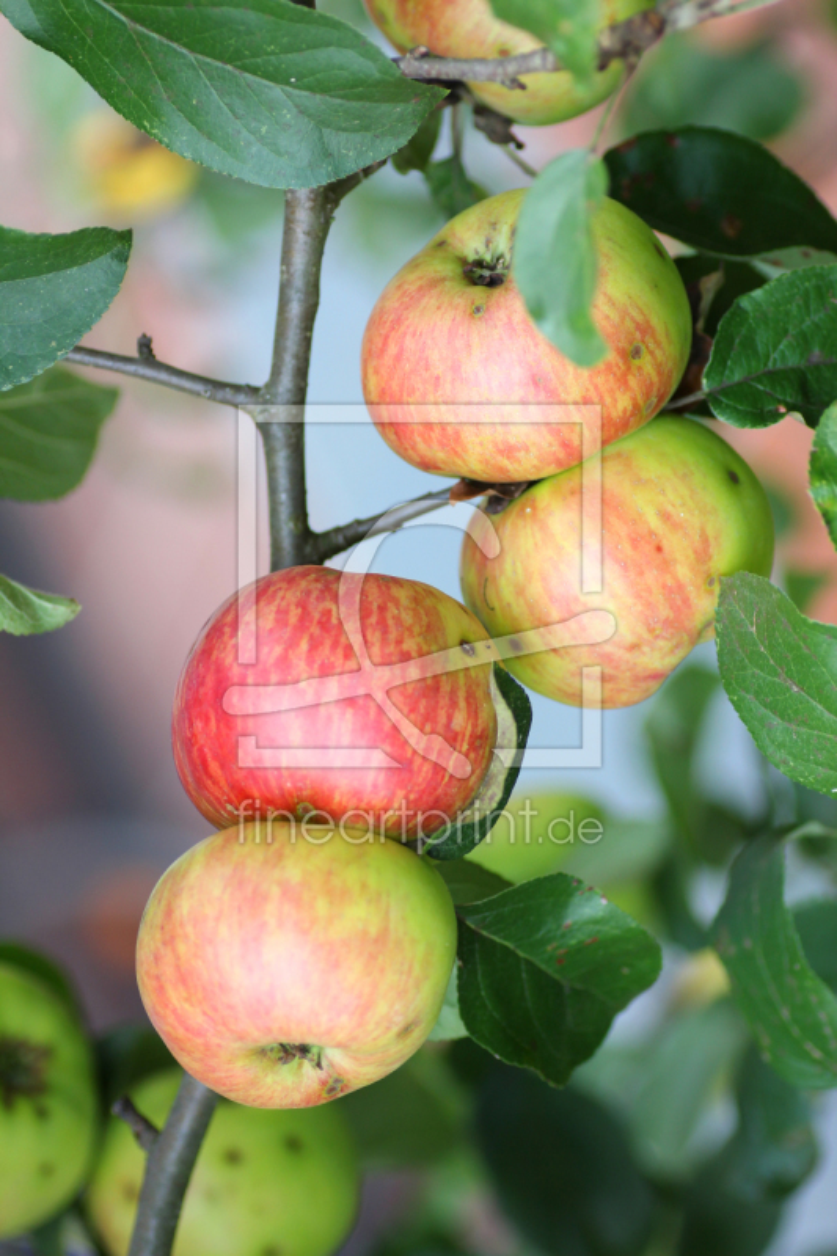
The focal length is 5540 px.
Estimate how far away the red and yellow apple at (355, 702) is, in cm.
109.8
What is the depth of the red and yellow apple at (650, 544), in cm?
111.9
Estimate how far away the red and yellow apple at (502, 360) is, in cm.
110.5
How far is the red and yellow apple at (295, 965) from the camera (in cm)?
108.3
